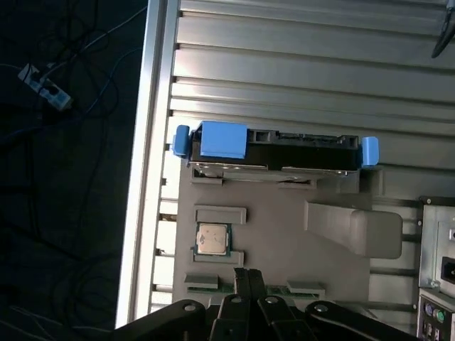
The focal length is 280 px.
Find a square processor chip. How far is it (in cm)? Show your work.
Position in the image: (212, 236)
Opposite edges: (196, 239), (228, 239)
Size in pixels = 228 - 196 = 32 px
Physical size: about 3.4 cm
Distance = focal length * physical size / size in pixels = 280 * 3.4 / 32 = 29.8 cm
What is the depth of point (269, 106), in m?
0.326
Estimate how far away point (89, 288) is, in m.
1.117
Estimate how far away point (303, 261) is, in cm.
31.2
